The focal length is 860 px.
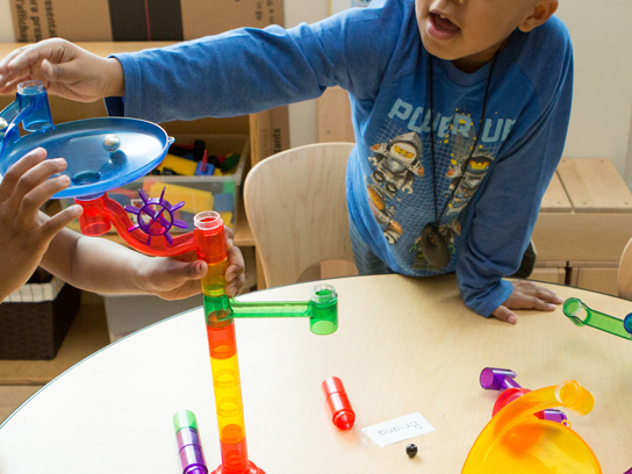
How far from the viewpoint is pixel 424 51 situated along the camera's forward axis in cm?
128

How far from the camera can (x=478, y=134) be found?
4.29ft

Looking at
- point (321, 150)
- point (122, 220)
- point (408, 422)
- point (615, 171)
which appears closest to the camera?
point (122, 220)

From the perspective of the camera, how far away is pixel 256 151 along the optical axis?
2.43 m

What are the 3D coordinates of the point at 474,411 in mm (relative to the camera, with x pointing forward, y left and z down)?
(1146, -213, 232)

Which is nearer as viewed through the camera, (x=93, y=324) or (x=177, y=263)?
(x=177, y=263)

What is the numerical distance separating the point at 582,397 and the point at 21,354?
203 centimetres

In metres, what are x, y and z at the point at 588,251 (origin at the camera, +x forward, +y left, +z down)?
(2.37, -0.77, 0.04)

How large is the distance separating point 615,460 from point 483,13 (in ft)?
1.99

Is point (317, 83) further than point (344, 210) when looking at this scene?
No

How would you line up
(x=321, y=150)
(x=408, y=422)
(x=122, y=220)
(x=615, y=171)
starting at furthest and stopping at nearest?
(x=615, y=171), (x=321, y=150), (x=408, y=422), (x=122, y=220)

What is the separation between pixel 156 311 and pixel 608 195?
1.33 m

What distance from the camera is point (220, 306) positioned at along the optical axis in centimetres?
90

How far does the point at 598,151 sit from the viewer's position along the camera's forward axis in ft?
8.56

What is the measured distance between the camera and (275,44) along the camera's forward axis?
1.23 metres

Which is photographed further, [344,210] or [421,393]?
[344,210]

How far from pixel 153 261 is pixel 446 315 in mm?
509

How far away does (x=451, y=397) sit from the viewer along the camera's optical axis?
3.85 feet

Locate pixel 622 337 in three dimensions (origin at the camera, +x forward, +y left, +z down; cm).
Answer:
(128, -46, 15)

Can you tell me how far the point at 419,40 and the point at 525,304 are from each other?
451 millimetres

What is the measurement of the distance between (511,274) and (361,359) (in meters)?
0.32

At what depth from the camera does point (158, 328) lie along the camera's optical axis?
1356 millimetres

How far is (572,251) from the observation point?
2.38 metres
